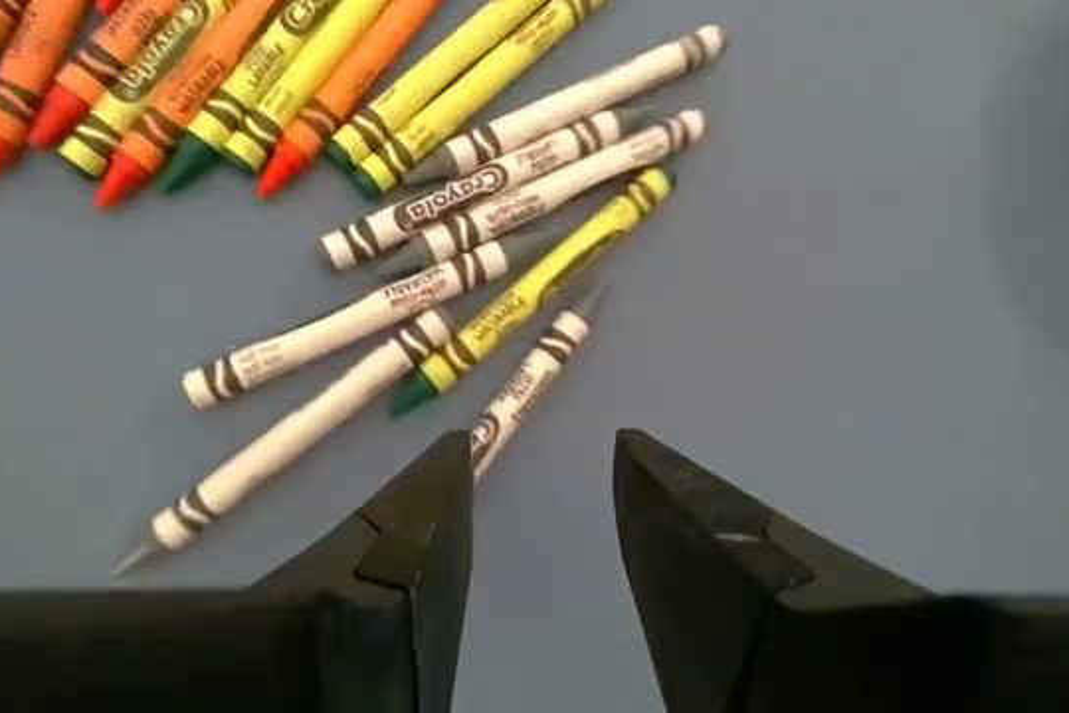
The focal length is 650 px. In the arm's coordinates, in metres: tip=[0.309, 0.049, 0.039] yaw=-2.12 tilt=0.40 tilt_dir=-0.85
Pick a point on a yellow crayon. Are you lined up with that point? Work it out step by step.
Yellow crayon: at (359, 137)
Spot straight below the gripper: (512, 436)
Error right in the picture ~ -0.035 m
Error up in the picture ~ 0.067 m
Picture right, in the arm's axes = (cos(yaw), sin(yaw)) = (cos(-2.12), sin(-2.12)) = (-0.522, -0.853)
Picture up, in the arm's axes = (-sin(yaw), cos(yaw)) = (0.853, -0.522)
Move = error right * picture right + error up * picture up = -0.035 * (-0.522, -0.853) + 0.067 * (0.853, -0.522) = (0.075, -0.005) m
Target = tip + move = (0.309, 0.049) + (0.075, -0.005) = (0.384, 0.044) m
Length of the move = sqrt(0.075**2 + (-0.005)**2) = 0.075 m
Lined up (within 0.02 m)? 0.075 >= 0.02, so no
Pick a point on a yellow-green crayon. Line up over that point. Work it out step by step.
Yellow-green crayon: at (628, 208)
Spot straight below the gripper: (512, 436)
Error right in the picture ~ 0.028 m
Error up in the picture ~ 0.054 m
Picture right, in the arm's axes = (cos(yaw), sin(yaw)) = (cos(-2.12), sin(-2.12)) = (-0.522, -0.853)
Picture up, in the arm's axes = (-sin(yaw), cos(yaw)) = (0.853, -0.522)
Move = error right * picture right + error up * picture up = 0.028 * (-0.522, -0.853) + 0.054 * (0.853, -0.522) = (0.031, -0.052) m
Target = tip + move = (0.309, 0.049) + (0.031, -0.052) = (0.340, -0.003) m
Length of the move = sqrt(0.031**2 + (-0.052)**2) = 0.061 m
Lined up already (within 0.02 m)? 0.061 >= 0.02, so no
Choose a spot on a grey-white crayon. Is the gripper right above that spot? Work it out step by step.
Grey-white crayon: at (693, 50)
Spot straight below the gripper: (512, 436)
Error right in the picture ~ 0.045 m
Error up in the picture ~ 0.095 m
Picture right, in the arm's axes = (cos(yaw), sin(yaw)) = (cos(-2.12), sin(-2.12)) = (-0.522, -0.853)
Picture up, in the arm's axes = (-sin(yaw), cos(yaw)) = (0.853, -0.522)
Move = error right * picture right + error up * picture up = 0.045 * (-0.522, -0.853) + 0.095 * (0.853, -0.522) = (0.058, -0.088) m
Target = tip + move = (0.309, 0.049) + (0.058, -0.088) = (0.367, -0.039) m
Length of the move = sqrt(0.058**2 + (-0.088)**2) = 0.105 m
Lined up (within 0.02 m)? 0.105 >= 0.02, so no
